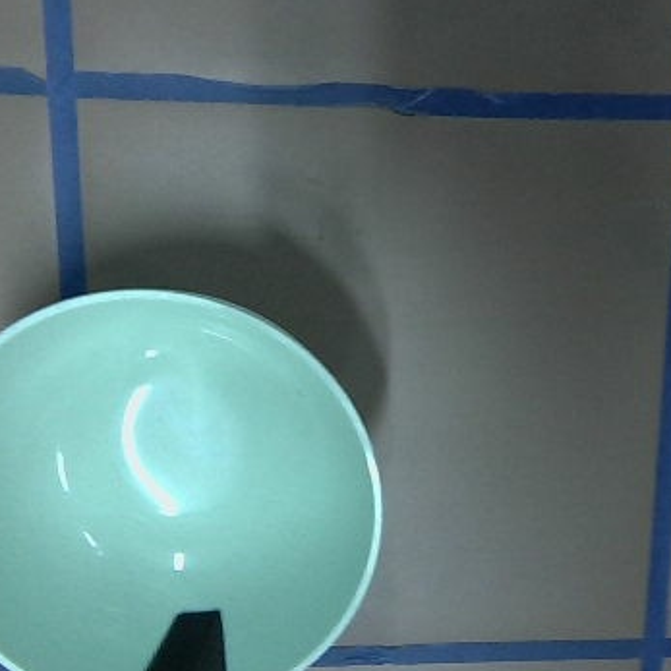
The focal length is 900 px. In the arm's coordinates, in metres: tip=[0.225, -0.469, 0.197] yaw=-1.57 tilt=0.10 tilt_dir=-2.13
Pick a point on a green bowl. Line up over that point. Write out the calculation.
Green bowl: at (144, 457)
Where the gripper would land: (412, 362)
Offset right in the image ≈ -0.109 m
Offset up in the image ≈ -0.033 m
Image right, in the arm's axes = (cos(yaw), sin(yaw)) = (cos(-1.57), sin(-1.57)) = (0.001, -1.000)
Image up, in the arm's axes = (-sin(yaw), cos(yaw)) = (1.000, 0.001)
Move = offset right × image right + offset up × image up = -0.109 × (0.001, -1.000) + (-0.033) × (1.000, 0.001) = (-0.033, 0.109) m
New position = tip + move = (0.225, -0.469) + (-0.033, 0.109) = (0.192, -0.360) m
Length of the move = √((-0.033)² + 0.109²) = 0.114 m
Lined up before moving (within 0.02 m)? 0.114 ≥ 0.02, so no
